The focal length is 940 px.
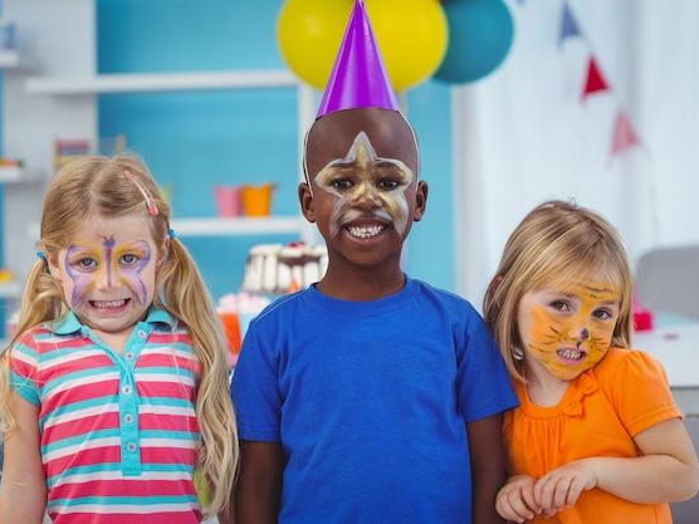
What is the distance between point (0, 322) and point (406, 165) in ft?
10.6

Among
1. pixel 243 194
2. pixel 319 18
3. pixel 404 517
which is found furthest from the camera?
pixel 243 194

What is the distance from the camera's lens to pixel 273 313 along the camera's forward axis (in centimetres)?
127

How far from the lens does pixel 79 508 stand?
1.23 metres

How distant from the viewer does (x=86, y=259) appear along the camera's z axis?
1.29m

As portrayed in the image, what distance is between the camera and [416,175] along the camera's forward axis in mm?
1253

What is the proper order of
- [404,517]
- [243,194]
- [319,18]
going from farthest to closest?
[243,194] → [319,18] → [404,517]

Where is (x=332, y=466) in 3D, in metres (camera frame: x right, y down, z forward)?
(-0.02, 0.26, 1.19)

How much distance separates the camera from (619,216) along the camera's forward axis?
403cm

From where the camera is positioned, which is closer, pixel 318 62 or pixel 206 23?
pixel 318 62

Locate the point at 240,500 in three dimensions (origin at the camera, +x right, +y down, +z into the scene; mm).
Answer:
(-144, 317, 1245)

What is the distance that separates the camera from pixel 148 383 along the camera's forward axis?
1.25 metres

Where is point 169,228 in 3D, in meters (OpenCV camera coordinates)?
(-0.27, -0.05, 1.39)

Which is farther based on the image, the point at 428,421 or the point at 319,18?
the point at 319,18

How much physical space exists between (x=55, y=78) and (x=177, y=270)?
2.56 meters

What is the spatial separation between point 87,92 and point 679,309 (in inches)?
93.5

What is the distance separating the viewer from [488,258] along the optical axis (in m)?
4.03

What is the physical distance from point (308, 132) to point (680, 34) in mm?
3142

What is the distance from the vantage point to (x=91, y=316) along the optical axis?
128 centimetres

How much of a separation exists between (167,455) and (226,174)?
2865 mm

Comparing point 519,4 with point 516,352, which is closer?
point 516,352

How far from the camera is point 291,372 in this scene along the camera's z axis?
122cm

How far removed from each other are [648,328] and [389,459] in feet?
3.58
